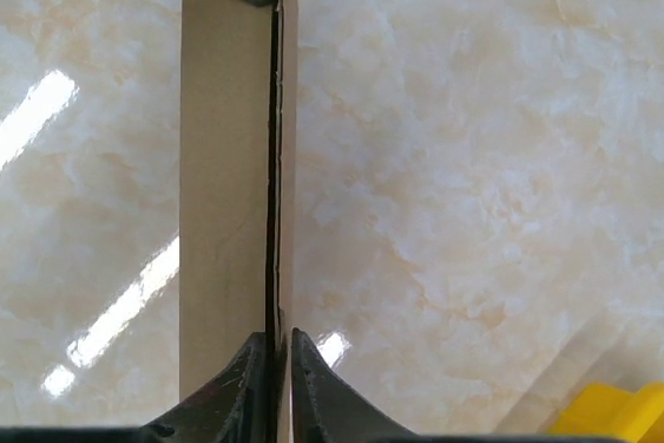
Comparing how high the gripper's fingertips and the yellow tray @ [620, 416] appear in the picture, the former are higher.
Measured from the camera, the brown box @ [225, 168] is 0.149 m away.
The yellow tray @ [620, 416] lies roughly 0.239 m from the fingertips.
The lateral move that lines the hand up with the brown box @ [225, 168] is 0.017 m left.
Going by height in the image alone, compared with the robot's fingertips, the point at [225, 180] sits higher.
